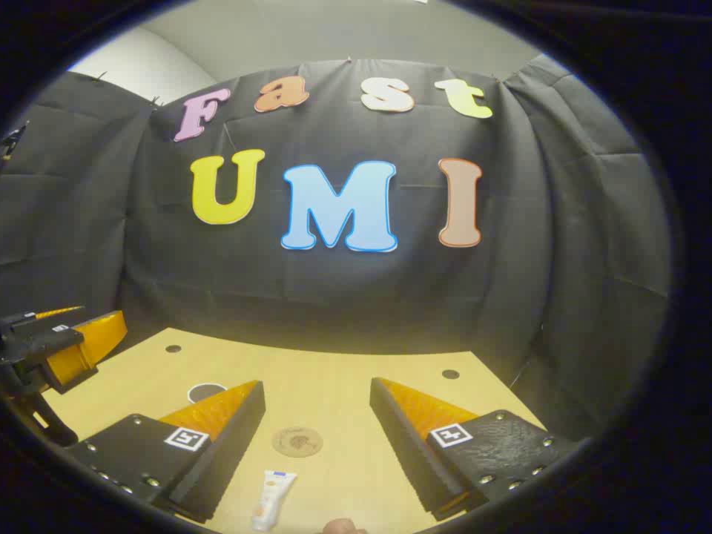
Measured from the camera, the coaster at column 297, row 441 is 32cm away.
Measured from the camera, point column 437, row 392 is 51cm away.
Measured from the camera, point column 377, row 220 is 70cm away.
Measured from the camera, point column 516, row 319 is 69cm away.
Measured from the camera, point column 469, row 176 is 67cm away.
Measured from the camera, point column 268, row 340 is 76cm away.
